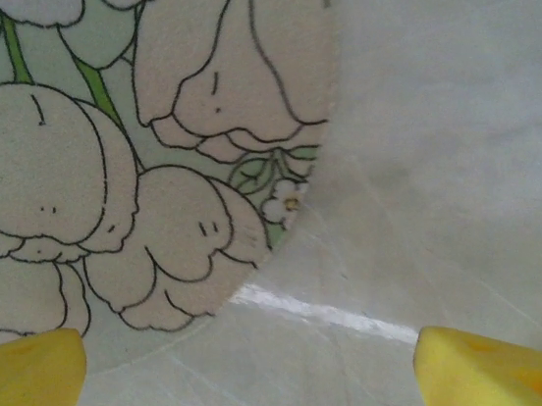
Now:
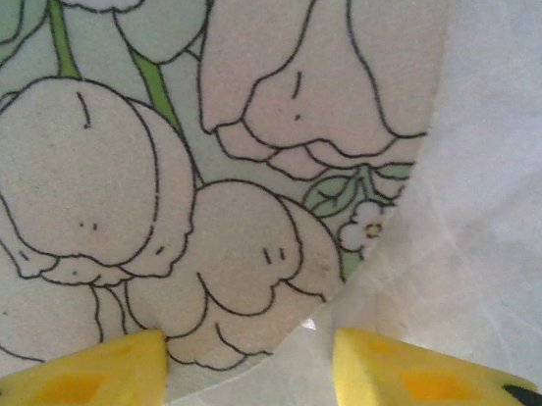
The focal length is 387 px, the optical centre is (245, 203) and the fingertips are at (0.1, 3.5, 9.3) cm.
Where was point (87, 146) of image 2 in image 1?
[43, 141]
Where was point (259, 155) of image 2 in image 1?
[189, 143]
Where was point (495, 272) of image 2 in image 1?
[416, 222]
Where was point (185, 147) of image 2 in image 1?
[126, 139]
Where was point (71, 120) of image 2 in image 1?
[27, 118]
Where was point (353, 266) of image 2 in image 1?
[277, 236]
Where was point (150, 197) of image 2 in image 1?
[100, 183]
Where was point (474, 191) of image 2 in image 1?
[388, 153]
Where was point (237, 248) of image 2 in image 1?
[176, 223]
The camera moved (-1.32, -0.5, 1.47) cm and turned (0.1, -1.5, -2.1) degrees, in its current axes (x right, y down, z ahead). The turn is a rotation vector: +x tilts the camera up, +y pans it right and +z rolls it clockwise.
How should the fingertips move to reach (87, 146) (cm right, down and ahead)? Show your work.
Same point in image 1: (43, 141)
Lens distortion: small
Without the rotation = (43, 141) rotated by (-0.1, 1.5, 2.1) degrees = (58, 135)
Parallax in x = 58 - 87 = -29 px
Pixels from centre = 58 - 245 = -187 px
Depth = (focal length × move right - pixels from centre × move ahead) / parallax = (387 × (-1.32) - (-187) × 1.47) / (-29) = (-510.84 - (-274.89)) / (-29) = -235.95 / (-29) = 8.1 cm
Right of the camera = (x - centre x) × depth / focal length = (87 - 245) × 8.1 / 387 = -3.3 cm
Down from the camera = (y - centre y) × depth / focal length = (146 - 203) × 8.1 / 387 = -1.2 cm
Offset = (right, down, depth) - fingertips = (-3.3, -1.2, 8.1) - (0.1, 3.5, 9.3) = (-3.4, -4.7, -1.2) cm
Between the fingers? no
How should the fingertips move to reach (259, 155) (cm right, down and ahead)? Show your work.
Same point in image 1: (189, 143)
Lens distortion: small
Without the rotation = (189, 143) rotated by (-0.1, 1.5, 2.1) degrees = (202, 142)
Parallax in x = 202 - 259 = -57 px
Pixels from centre = 202 - 245 = -43 px
Depth = (focal length × move right - pixels from centre × move ahead) / parallax = (387 × (-1.32) - (-43) × 1.47) / (-57) = (-510.84 - (-63.21)) / (-57) = -447.63 / (-57) = 7.9 cm
Right of the camera = (x - centre x) × depth / focal length = (259 - 245) × 7.9 / 387 = 0.3 cm
Down from the camera = (y - centre y) × depth / focal length = (155 - 203) × 7.9 / 387 = -1.0 cm
Offset = (right, down, depth) - fingertips = (0.3, -1.0, 7.9) - (0.1, 3.5, 9.3) = (0.2, -4.5, -1.4) cm
Between the fingers? no
